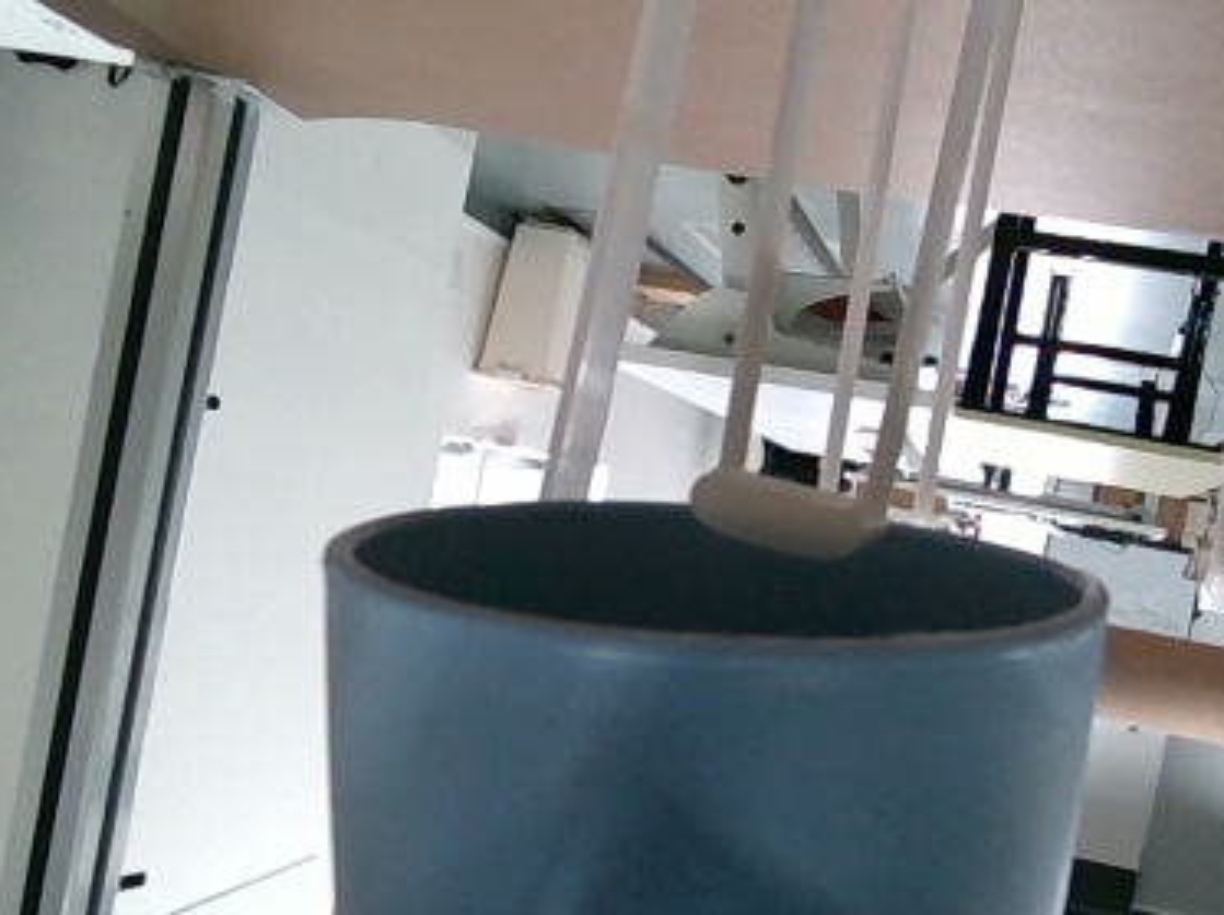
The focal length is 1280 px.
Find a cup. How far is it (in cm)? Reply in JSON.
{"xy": [703, 811], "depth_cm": 9.7}
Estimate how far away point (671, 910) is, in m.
0.10
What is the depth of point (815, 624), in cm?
16.3
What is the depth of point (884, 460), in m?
0.16
